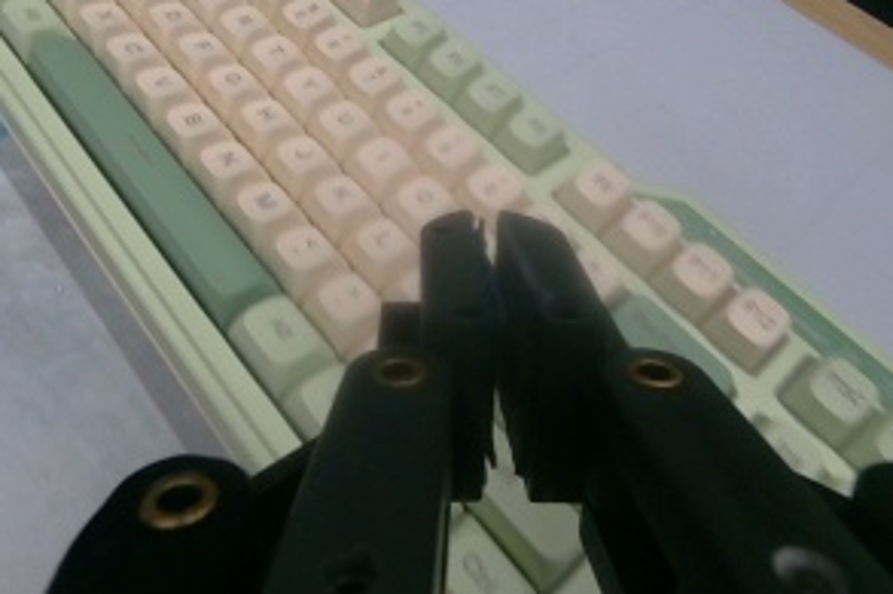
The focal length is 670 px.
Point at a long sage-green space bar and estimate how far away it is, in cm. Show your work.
Location: (230, 281)
Edge pixels: (120, 192), (168, 155)
Size in the image = sqrt((168 - 120)^2 + (192 - 155)^2) = 61 px
True size: about 1.6 cm
Distance from the camera = focal length * true size / size in the image = 670 * 1.6 / 61 = 17.6 cm
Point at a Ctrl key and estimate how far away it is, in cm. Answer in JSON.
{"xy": [501, 583], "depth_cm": 13.4}
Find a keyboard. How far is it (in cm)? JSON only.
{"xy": [254, 114], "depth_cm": 20.0}
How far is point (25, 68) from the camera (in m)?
0.207
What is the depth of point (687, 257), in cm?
18.5
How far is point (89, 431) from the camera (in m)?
0.165
